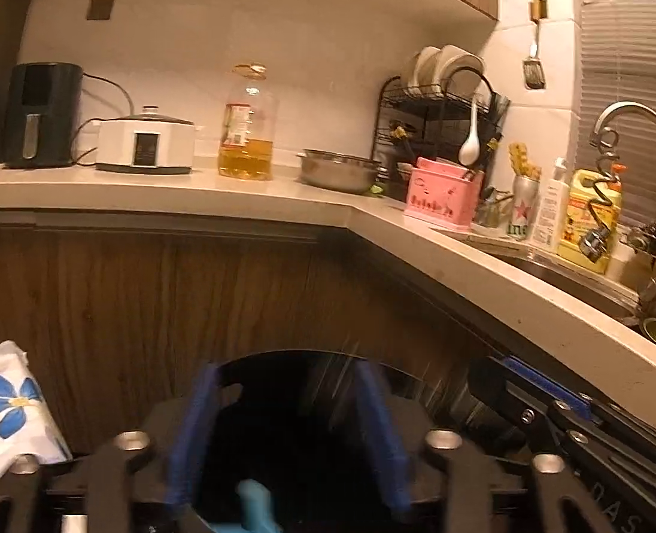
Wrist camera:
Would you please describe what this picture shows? A kitchen corner with a pale countertop holding appliances, bottles, a dish rack and a sink, seen from behind black and blue gripper parts.
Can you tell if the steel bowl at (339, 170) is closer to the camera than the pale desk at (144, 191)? no
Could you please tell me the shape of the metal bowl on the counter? Round and shallow
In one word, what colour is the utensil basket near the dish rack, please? Pink
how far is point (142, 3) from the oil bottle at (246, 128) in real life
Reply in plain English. About 61.5 centimeters, straight-line.
